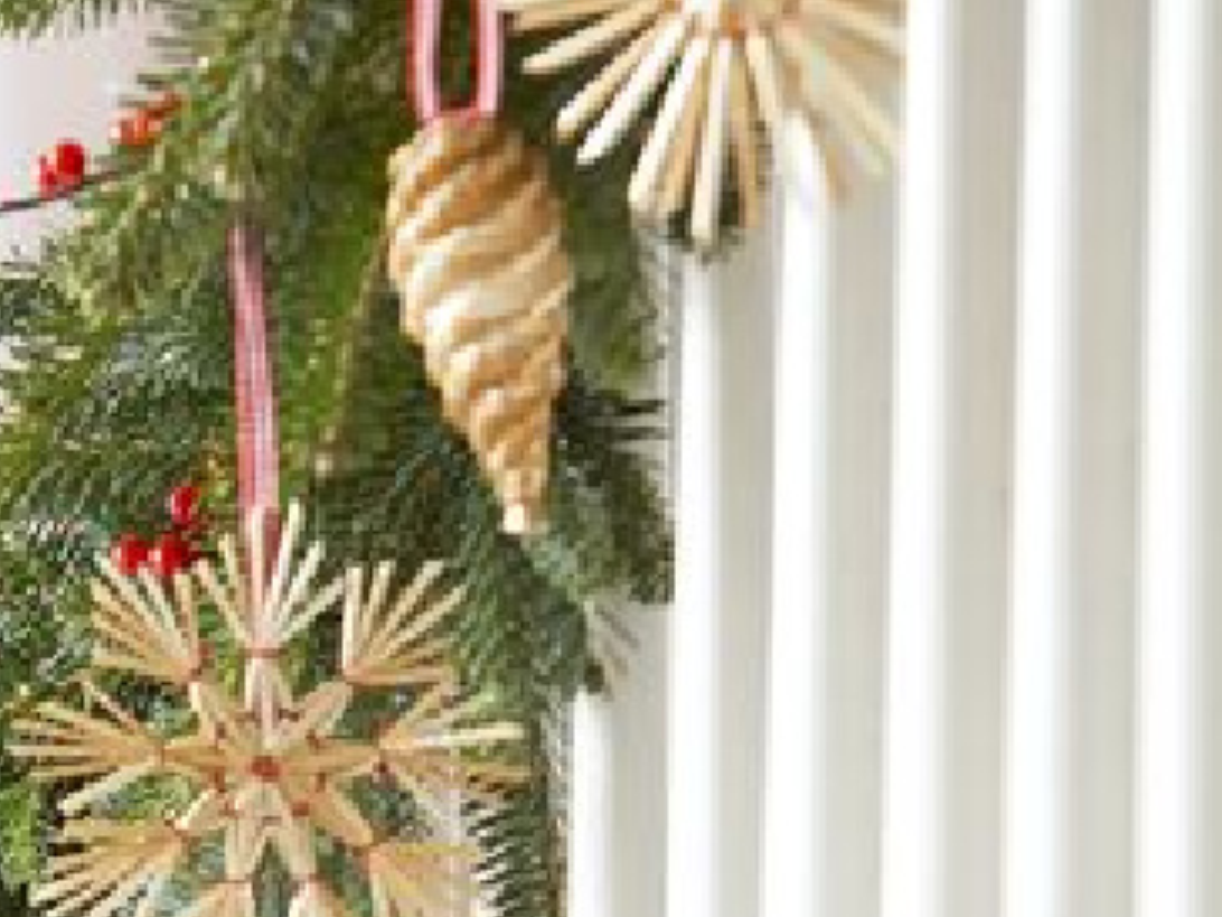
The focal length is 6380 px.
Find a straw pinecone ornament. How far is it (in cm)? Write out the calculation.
Location: (485, 293)
Endpoints: (454, 112), (522, 535)
Size in pixels = sqrt((522 - 454)**2 + (535 - 112)**2) = 428 px
Real size ~ 6.8 cm
Distance = focal length * real size / size in pixels = 6380 * 6.8 / 428 = 101.4 cm
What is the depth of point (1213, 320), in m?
0.978
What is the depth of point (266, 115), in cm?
104.2
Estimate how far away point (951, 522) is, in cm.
102.3
